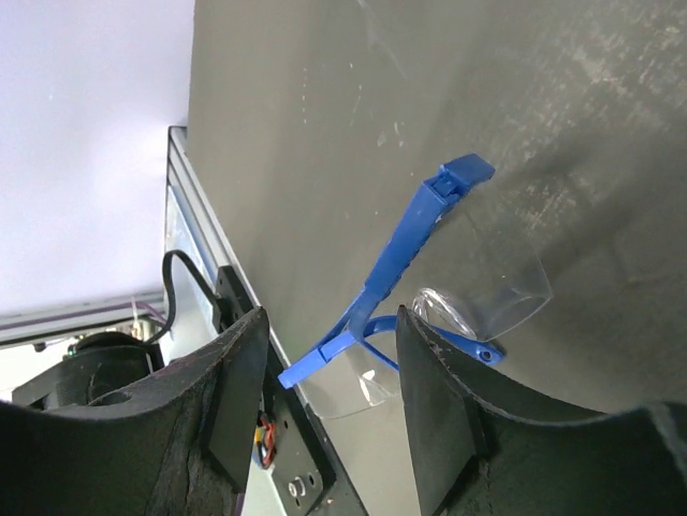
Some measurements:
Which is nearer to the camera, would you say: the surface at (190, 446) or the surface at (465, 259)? Should be the surface at (190, 446).
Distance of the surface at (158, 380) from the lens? 0.086 m.
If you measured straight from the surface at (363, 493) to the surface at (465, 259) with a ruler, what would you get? ~0.162 m
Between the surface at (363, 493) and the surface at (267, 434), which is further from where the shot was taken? The surface at (267, 434) is more distant.
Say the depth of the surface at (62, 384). Looks like 0.245 m.
